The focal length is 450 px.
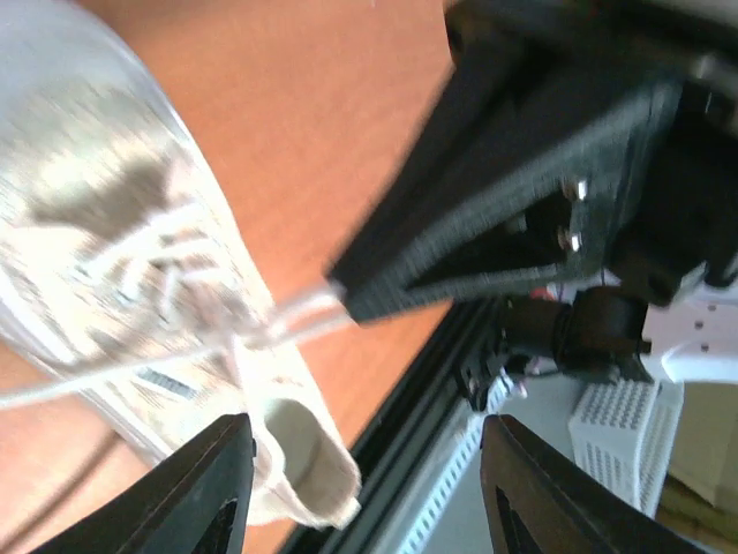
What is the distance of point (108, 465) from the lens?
21.2 centimetres

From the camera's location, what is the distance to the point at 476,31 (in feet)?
0.382

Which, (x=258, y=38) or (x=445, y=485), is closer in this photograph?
(x=258, y=38)

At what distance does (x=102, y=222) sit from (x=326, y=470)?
0.157m

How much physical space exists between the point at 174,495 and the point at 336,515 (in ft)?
0.524

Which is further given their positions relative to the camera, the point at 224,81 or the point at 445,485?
the point at 445,485

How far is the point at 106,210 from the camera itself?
17.3cm

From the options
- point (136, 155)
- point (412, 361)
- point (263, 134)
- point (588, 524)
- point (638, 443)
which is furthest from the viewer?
point (638, 443)

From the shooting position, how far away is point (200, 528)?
73mm

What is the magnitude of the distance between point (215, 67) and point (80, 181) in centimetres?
10.3

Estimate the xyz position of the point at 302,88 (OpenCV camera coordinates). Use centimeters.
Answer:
(-3.8, -11.6, 27.2)

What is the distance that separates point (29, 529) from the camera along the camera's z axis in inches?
7.55

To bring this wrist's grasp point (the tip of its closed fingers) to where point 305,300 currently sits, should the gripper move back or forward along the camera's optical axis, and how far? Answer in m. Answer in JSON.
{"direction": "forward", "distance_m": 0.025}

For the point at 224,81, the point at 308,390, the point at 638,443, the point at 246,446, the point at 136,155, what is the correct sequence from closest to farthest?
the point at 246,446, the point at 136,155, the point at 308,390, the point at 224,81, the point at 638,443

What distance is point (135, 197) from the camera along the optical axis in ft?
0.592

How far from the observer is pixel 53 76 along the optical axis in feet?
0.464

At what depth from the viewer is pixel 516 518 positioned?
80mm

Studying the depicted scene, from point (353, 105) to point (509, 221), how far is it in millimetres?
202

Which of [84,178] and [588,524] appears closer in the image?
[588,524]

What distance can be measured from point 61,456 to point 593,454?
28.03 inches

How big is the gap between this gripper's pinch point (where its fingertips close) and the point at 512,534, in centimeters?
3.2

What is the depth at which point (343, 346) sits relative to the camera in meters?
0.320

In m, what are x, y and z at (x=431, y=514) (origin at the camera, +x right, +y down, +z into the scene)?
(0.064, 0.224, 0.429)

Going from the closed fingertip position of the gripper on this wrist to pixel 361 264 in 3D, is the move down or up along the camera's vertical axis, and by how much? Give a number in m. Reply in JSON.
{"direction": "up", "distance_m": 0.038}

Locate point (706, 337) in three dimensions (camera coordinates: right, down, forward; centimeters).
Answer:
(26.1, 4.4, 34.0)

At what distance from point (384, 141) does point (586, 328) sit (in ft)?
0.794

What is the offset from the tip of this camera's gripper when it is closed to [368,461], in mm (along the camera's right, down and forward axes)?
(2, 108, 258)
